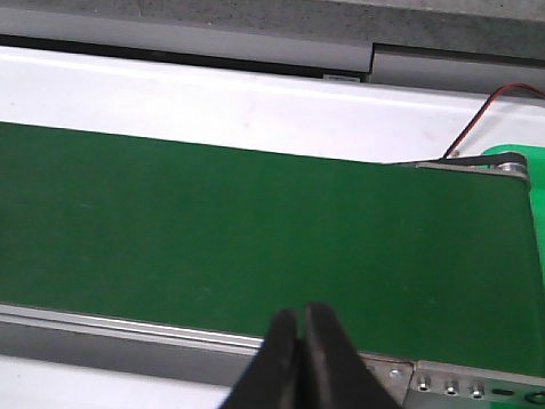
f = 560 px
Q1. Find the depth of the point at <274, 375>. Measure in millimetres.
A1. around 85 millimetres

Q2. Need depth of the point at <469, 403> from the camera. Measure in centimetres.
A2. around 35.2 centimetres

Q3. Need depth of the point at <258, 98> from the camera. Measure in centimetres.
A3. around 55.5 centimetres

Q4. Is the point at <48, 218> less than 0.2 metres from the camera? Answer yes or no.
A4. no

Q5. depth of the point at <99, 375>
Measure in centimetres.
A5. around 37.3 centimetres

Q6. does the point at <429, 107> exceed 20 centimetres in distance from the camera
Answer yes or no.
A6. yes

